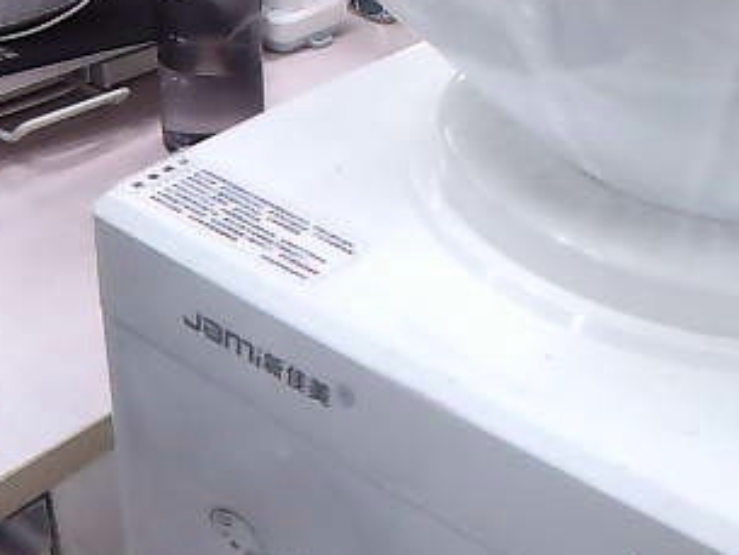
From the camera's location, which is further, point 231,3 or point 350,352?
point 231,3

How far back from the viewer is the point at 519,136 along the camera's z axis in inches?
13.78

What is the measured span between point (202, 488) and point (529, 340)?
0.14 metres

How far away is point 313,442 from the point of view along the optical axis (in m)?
0.33

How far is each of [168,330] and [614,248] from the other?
0.467 ft

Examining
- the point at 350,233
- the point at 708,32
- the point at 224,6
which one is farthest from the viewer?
the point at 224,6

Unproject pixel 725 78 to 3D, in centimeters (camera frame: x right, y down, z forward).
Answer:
(8.2, -4.6, 24.8)

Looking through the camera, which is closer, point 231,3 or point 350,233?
point 350,233

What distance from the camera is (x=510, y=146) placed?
1.144ft

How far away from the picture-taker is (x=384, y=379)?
30.3 centimetres

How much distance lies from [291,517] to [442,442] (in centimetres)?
8.1

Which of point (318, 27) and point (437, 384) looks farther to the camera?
point (318, 27)

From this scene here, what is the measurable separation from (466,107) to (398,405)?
11.8 cm

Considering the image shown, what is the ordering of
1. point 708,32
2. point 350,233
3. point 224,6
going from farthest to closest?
point 224,6 → point 350,233 → point 708,32

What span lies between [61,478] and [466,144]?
1.018ft

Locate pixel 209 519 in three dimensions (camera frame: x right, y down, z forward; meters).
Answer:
(-0.055, 0.084, 0.391)

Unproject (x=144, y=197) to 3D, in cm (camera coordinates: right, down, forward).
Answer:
(-6.9, -2.5, 35.7)

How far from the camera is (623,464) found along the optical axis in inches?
10.65

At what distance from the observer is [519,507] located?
0.29 metres

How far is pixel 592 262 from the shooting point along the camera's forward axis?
31.6cm

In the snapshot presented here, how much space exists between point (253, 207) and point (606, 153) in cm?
12.0

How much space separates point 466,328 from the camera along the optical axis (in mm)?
311

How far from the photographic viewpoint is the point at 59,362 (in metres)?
0.61
